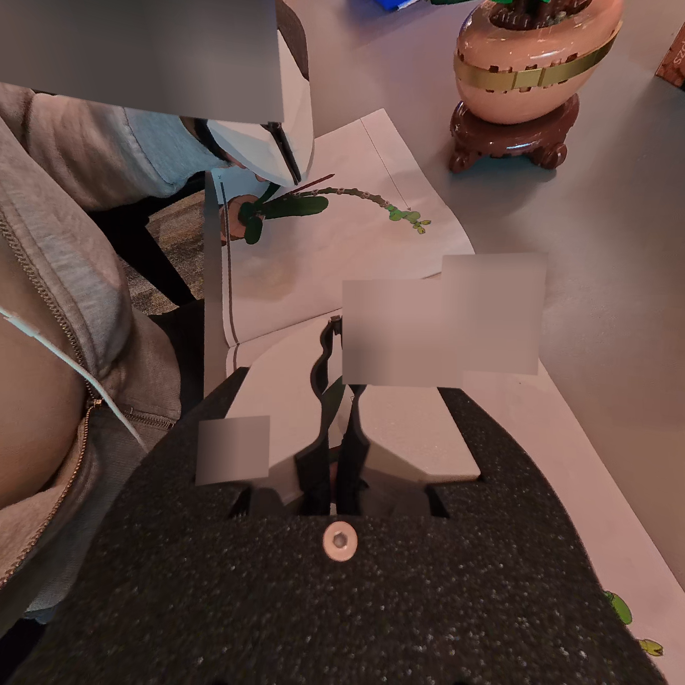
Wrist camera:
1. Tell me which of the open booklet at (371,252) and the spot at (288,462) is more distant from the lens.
the open booklet at (371,252)
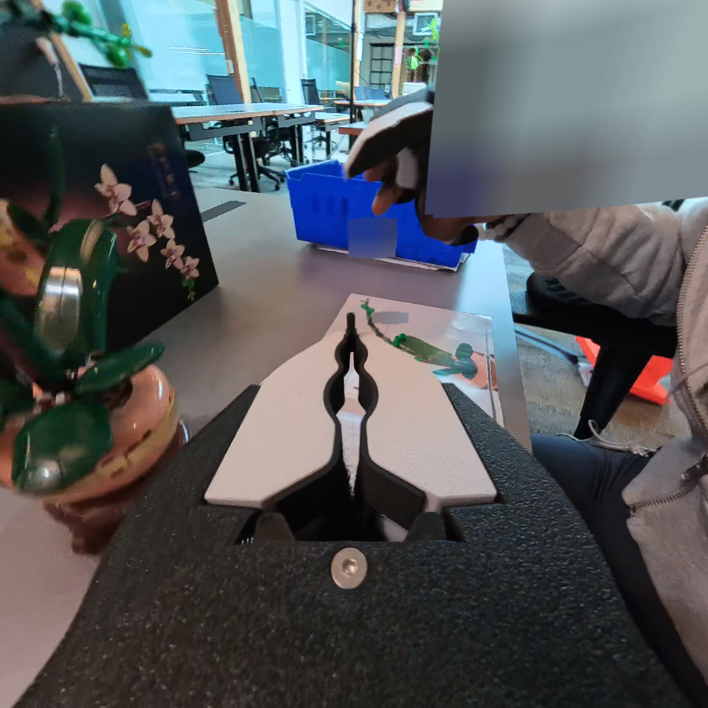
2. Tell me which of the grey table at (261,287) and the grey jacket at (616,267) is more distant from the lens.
the grey table
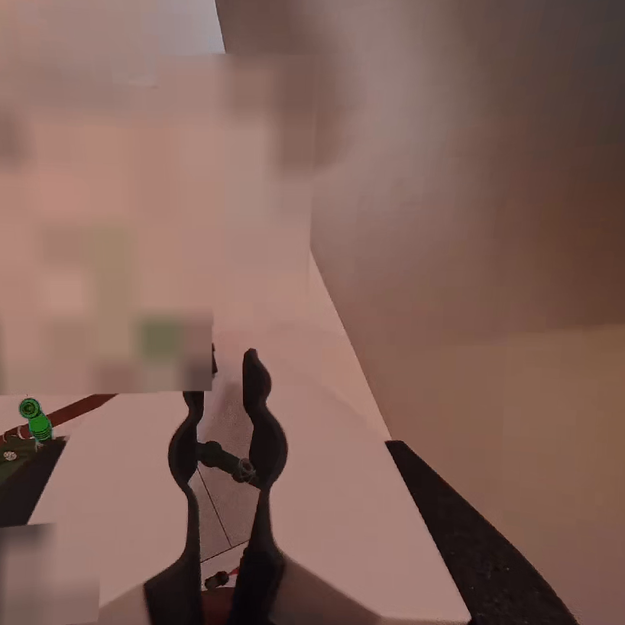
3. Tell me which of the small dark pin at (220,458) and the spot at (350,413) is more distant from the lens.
the small dark pin at (220,458)
